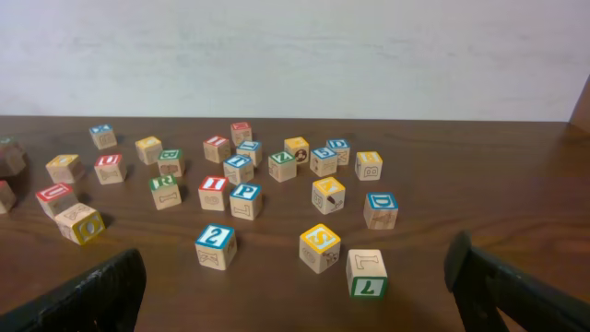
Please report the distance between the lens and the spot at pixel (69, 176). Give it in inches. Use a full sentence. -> Measured from the camera, the spot at pixel (69, 176) is 16.1 inches away.
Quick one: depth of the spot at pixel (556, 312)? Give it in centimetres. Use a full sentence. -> The spot at pixel (556, 312) has a depth from the camera of 5.8 centimetres.
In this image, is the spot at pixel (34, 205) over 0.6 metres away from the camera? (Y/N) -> N
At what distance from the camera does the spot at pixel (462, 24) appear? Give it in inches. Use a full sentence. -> The spot at pixel (462, 24) sits 20.3 inches from the camera.
